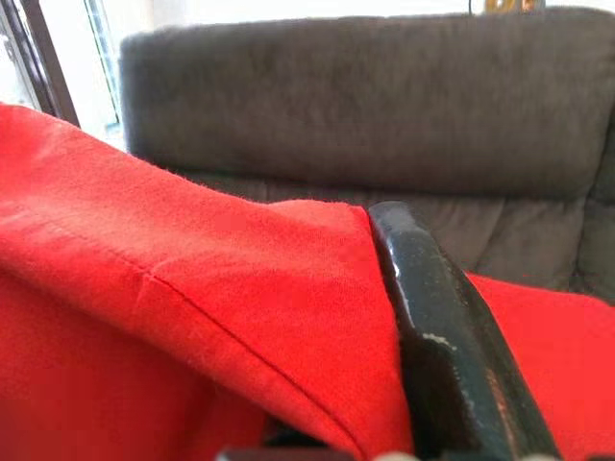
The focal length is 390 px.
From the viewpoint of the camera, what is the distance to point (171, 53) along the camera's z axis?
543 millimetres

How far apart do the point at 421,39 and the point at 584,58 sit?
0.173 meters

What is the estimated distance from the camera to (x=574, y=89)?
1.372 feet

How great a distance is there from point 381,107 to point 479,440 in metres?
0.446

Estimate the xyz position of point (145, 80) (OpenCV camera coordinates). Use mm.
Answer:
(-236, -209, 564)

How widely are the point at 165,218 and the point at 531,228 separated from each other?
0.519 meters

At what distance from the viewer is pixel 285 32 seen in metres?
0.492

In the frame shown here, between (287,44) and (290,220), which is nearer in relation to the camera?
(290,220)

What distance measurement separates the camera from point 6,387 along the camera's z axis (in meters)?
0.083

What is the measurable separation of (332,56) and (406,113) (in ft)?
0.378

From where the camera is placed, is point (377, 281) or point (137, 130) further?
point (137, 130)

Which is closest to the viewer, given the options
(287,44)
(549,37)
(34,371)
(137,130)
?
(34,371)

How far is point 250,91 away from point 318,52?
0.101m

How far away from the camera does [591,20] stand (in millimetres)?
424

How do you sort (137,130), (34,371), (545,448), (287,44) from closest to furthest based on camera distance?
(545,448), (34,371), (287,44), (137,130)

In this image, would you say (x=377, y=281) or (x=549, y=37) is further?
(x=549, y=37)

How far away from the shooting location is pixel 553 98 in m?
0.421

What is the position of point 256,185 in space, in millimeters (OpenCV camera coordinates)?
(-74, -54, 562)

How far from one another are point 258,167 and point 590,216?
42.8 cm

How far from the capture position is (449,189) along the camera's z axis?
491 millimetres

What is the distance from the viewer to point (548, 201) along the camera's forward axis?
0.477 meters

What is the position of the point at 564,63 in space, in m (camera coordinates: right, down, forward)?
(0.277, -0.172, 0.416)

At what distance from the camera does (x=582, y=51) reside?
1.363 ft
